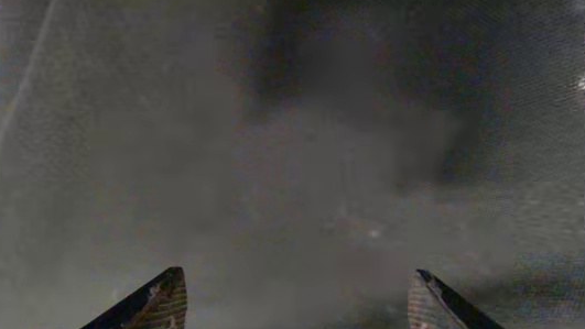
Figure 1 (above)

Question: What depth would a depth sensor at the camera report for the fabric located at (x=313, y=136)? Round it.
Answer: About 12 cm.

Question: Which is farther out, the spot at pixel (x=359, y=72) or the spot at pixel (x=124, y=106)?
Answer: The spot at pixel (x=124, y=106).

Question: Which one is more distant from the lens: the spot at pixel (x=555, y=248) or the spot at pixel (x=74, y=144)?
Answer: The spot at pixel (x=74, y=144).

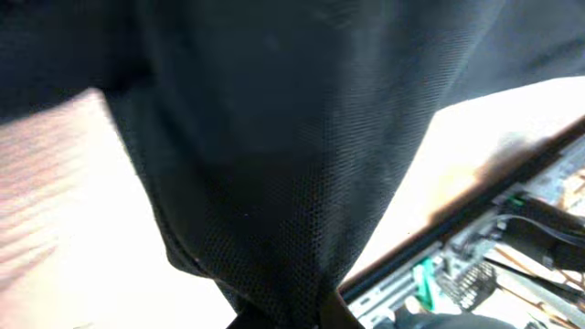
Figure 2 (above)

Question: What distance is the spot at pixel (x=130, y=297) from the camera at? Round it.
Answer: About 22 cm.

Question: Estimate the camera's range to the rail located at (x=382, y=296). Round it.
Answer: About 32 cm.

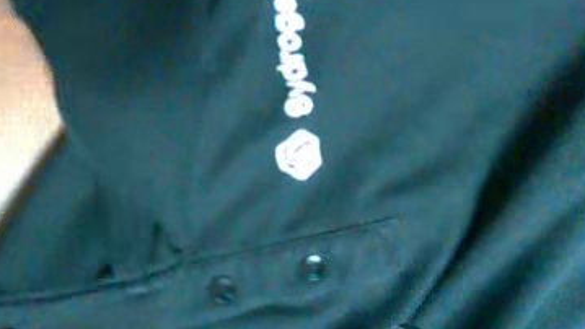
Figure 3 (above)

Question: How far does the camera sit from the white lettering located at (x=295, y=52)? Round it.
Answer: About 24 cm.

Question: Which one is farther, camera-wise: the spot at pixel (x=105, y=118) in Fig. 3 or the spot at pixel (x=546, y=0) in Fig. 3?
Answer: The spot at pixel (x=546, y=0) in Fig. 3.

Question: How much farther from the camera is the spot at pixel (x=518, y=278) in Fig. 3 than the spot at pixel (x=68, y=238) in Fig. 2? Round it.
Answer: 11 cm.

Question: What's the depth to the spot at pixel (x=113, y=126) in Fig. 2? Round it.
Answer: About 17 cm.

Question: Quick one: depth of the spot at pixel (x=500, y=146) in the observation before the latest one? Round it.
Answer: About 34 cm.

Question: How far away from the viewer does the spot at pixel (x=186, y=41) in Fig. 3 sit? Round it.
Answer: About 22 cm.

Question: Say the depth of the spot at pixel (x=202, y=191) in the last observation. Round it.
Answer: About 23 cm.

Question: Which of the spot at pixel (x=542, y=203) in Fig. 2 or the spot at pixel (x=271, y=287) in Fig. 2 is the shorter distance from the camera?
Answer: The spot at pixel (x=271, y=287) in Fig. 2.

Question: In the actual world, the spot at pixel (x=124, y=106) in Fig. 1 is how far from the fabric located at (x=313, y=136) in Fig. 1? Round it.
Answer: About 9 cm.

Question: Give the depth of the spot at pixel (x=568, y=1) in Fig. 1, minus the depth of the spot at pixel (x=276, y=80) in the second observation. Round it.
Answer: -12 cm.

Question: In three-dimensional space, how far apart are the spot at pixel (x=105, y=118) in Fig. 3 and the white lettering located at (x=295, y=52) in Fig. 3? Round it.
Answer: About 9 cm.

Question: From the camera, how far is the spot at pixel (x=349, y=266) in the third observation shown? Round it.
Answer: About 26 cm.

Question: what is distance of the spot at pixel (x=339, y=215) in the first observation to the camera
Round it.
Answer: About 13 cm.

